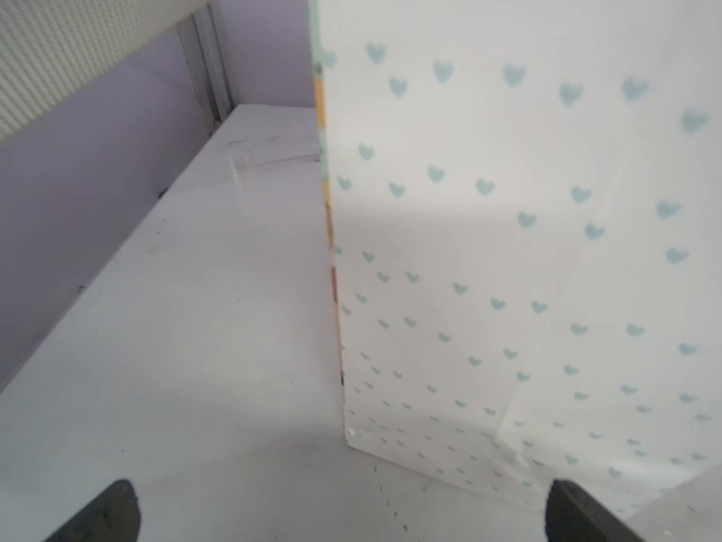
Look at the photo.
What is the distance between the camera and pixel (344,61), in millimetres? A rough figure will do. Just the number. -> 72
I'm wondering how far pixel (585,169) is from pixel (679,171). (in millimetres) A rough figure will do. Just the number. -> 13
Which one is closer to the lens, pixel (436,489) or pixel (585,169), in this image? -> pixel (585,169)
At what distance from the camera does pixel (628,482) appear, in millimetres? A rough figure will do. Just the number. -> 130
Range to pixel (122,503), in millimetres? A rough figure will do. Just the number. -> 84
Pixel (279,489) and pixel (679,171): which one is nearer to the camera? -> pixel (679,171)
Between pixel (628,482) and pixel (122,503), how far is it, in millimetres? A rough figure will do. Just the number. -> 143
